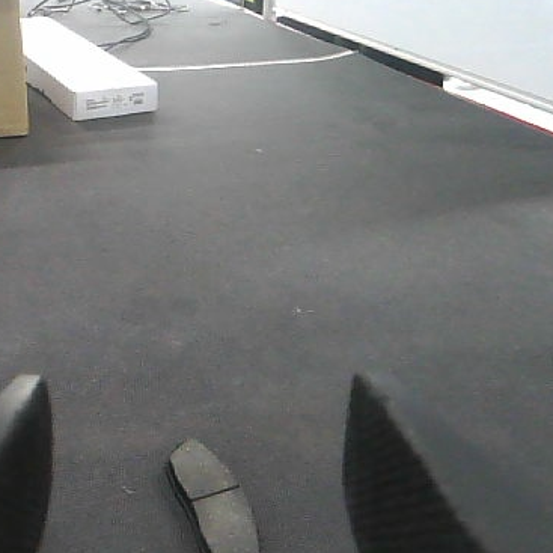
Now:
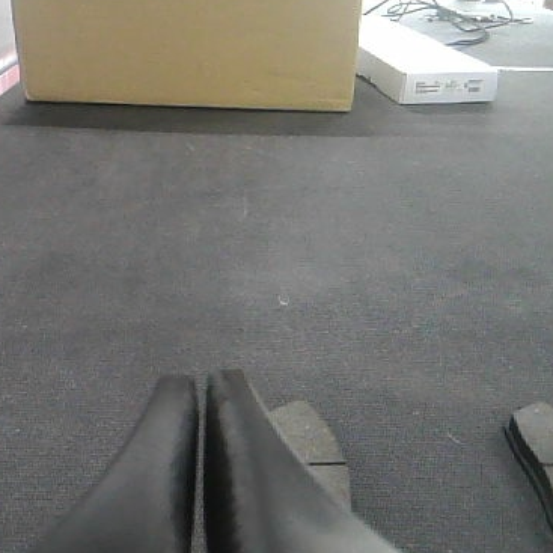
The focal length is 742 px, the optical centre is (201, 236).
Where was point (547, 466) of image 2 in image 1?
[195, 501]
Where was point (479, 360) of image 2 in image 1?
[147, 404]
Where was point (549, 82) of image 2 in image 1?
[203, 81]
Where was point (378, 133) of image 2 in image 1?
[55, 159]
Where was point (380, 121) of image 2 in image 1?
[57, 143]
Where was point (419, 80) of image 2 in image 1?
[88, 98]
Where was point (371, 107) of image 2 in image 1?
[48, 125]
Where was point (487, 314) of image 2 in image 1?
[152, 353]
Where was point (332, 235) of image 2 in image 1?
[16, 291]
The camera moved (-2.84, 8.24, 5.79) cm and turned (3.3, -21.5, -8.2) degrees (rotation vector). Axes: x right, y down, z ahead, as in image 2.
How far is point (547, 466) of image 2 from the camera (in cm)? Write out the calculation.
In image 1: (195, 501)
Lens distortion: small
Corrected for the turn = (195, 501) rotated by (-3.3, 21.5, 8.2) degrees = (443, 586)
Parallax in y = 586 - 466 = 120 px
Pixels from centre = 586 - 236 = 350 px
Depth = (focal length * move down - pixels from centre * move ahead) / parallax = (742 * 8.24 - 350 * 5.79) / 120 = (6114.08 - 2026.5) / 120 = 4087.58 / 120 = 34.1 cm
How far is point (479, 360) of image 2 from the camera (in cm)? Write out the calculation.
In image 1: (147, 404)
Lens distortion: small
Corrected for the turn = (147, 404) rotated by (-3.3, 21.5, 8.2) degrees = (404, 468)
Parallax in y = 468 - 360 = 108 px
Pixels from centre = 468 - 236 = 232 px
Depth = (focal length * move down - pixels from centre * move ahead) / parallax = (742 * 8.24 - 232 * 5.79) / 108 = (6114.08 - 1343.28) / 108 = 4770.8 / 108 = 44.2 cm
